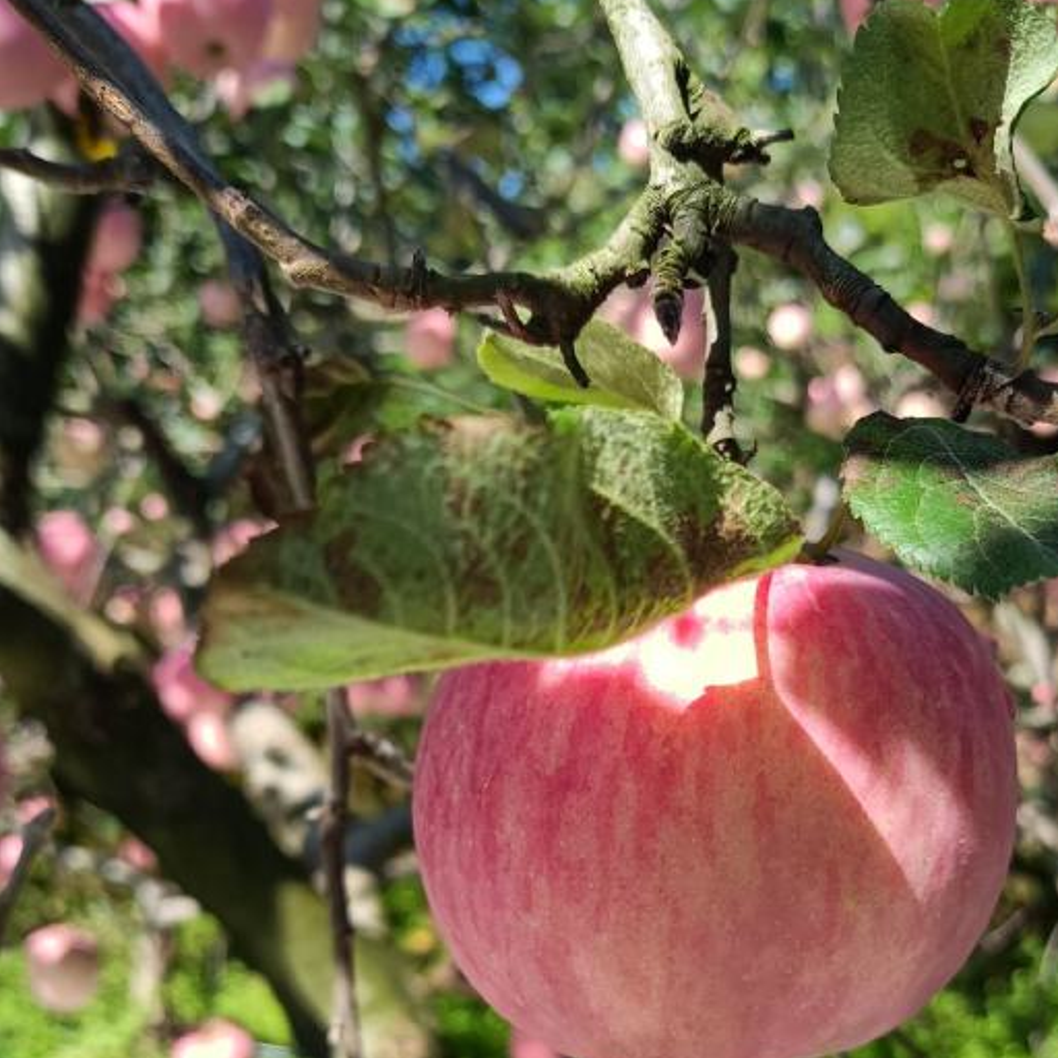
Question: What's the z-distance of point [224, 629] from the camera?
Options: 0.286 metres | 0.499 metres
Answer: 0.286 metres

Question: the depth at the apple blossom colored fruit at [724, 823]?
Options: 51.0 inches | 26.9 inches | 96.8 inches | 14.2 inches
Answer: 14.2 inches

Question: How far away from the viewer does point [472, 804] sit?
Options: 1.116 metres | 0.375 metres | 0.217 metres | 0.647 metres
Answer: 0.375 metres

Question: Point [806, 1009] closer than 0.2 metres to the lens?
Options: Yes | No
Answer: No

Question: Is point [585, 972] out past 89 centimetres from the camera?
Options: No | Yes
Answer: No

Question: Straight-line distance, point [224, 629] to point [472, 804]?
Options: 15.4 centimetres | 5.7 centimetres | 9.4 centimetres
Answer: 9.4 centimetres

